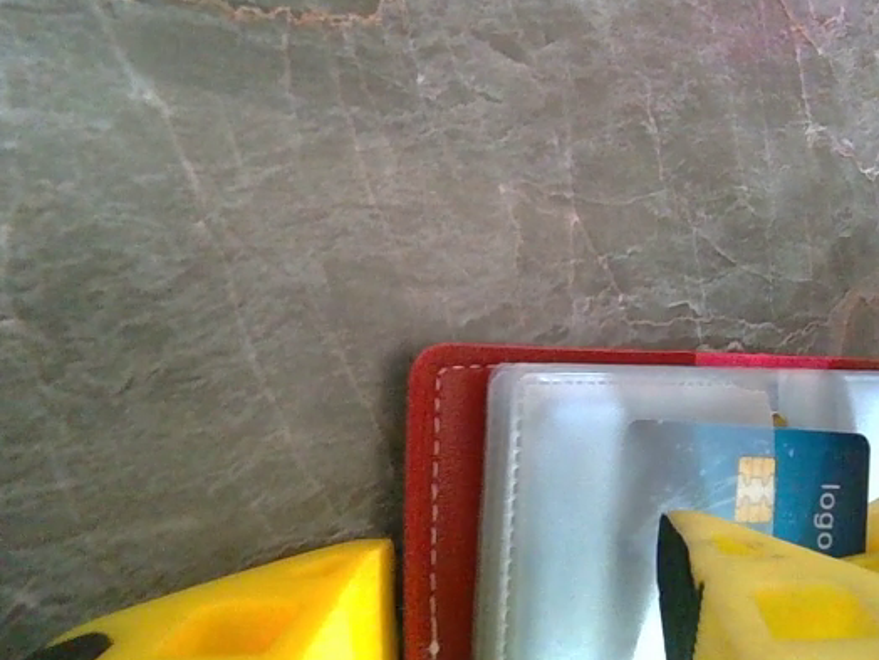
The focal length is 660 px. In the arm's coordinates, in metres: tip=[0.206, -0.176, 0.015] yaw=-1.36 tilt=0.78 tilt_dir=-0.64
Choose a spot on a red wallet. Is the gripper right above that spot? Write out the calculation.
Red wallet: pixel (440, 538)
Where the gripper would land: (537, 548)
Error right in the image: about -0.011 m
Error up in the image: about 0.002 m
Image right, in the arm's axes = (cos(yaw), sin(yaw)) = (cos(-1.36), sin(-1.36)) = (0.209, -0.978)
Image up, in the arm's axes = (-sin(yaw), cos(yaw)) = (0.978, 0.209)
Move = error right * image right + error up * image up = -0.011 * (0.209, -0.978) + 0.002 * (0.978, 0.209) = (0.000, 0.011) m
New position = tip + move = (0.206, -0.176) + (0.000, 0.011) = (0.206, -0.165) m
Distance to move = sqrt(0.000^2 + 0.011^2) = 0.011 m
Lined up (within 0.02 m)? 0.011 < 0.02, so yes
